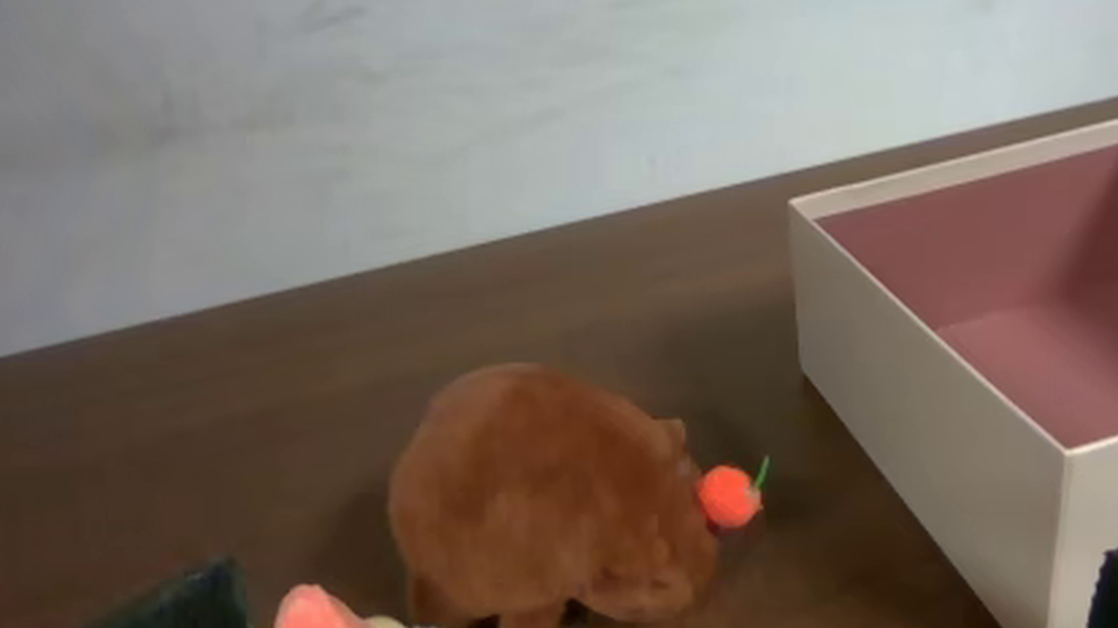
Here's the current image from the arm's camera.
1. Where along the depth axis is the brown plush at (545, 480), counting from the camera? [cm] Roughly is fine.
Approximately 28 centimeters.
2. The brown plush at (545, 480): how wide? [cm] Roughly is fine.
Approximately 11 centimeters.
